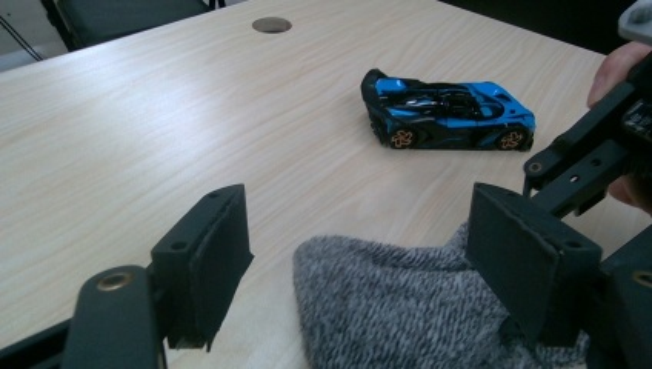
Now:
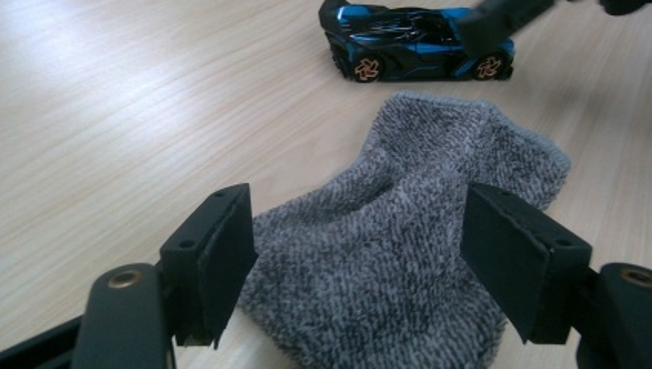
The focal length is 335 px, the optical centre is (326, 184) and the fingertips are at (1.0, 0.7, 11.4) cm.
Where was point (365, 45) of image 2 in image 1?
[401, 119]
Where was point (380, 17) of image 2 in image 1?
[415, 93]
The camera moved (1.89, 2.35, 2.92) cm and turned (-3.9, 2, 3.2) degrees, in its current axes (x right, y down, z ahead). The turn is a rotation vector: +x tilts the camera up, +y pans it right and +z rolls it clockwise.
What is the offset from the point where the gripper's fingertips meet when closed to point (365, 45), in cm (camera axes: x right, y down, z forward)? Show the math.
Match in image 1: (401, 119)
Lens distortion: small
With the camera's turn undone = (401, 119) rotated by (3.9, -2, -3.2) degrees = (386, 92)
Shift in y = 92 − 45 = 47 px
Pixels from centre = 92 − 184 = -92 px
Depth = (focal length × move down − pixels from centre × move ahead) ÷ shift = (335 × 2.35 − (-92) × 2.92) ÷ 47 = (787.25 − (-268.64)) ÷ 47 = 1055.89 ÷ 47 = 22.5 cm
Right of the camera = (x − centre x) × depth ÷ focal length = (365 − 326) × 22.5 ÷ 335 = 2.6 cm
Down from the camera = (y − centre y) × depth ÷ focal length = (45 − 184) × 22.5 ÷ 335 = -9.3 cm
Offset = (right, down, depth) − fingertips = (2.6, -9.3, 22.5) − (1.0, 0.7, 11.4) = (1.6, -10.0, 11.1) cm
Between the fingers? no
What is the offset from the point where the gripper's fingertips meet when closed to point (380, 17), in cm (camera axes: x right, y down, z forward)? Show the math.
Match in image 1: (415, 93)
Lens distortion: small
With the camera's turn undone = (415, 93) rotated by (3.9, -2, -3.2) degrees = (398, 64)
Shift in y = 64 − 17 = 47 px
Pixels from centre = 64 − 184 = -120 px
Depth = (focal length × move down − pixels from centre × move ahead) ÷ shift = (335 × 2.35 − (-120) × 2.92) ÷ 47 = (787.25 − (-350.4)) ÷ 47 = 1137.65 ÷ 47 = 24.2 cm
Right of the camera = (x − centre x) × depth ÷ focal length = (380 − 326) × 24.2 ÷ 335 = 3.9 cm
Down from the camera = (y − centre y) × depth ÷ focal length = (17 − 184) × 24.2 ÷ 335 = -12.1 cm
Offset = (right, down, depth) − fingertips = (3.9, -12.1, 24.2) − (1.0, 0.7, 11.4) = (2.9, -12.8, 12.8) cm
Between the fingers? no
